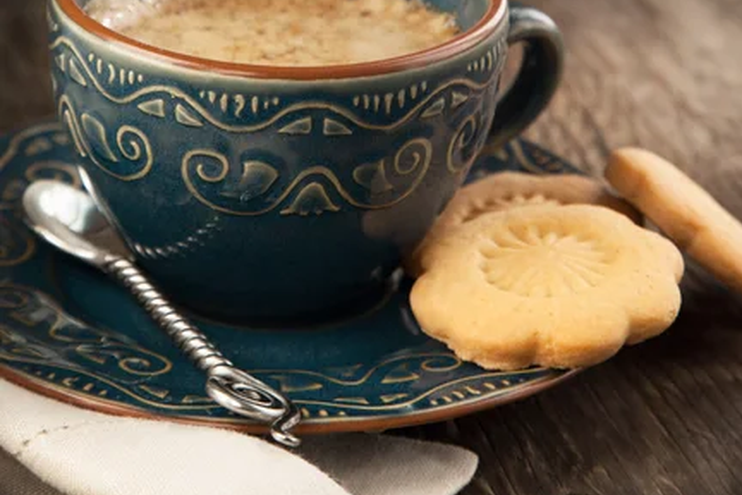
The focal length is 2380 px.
The shortbread biscuit at x=548, y=286, length end to end?
=> 2.2 inches.
What's the range from the camera to the blue ceramic cup at x=285, y=133?
=> 18.9 inches.
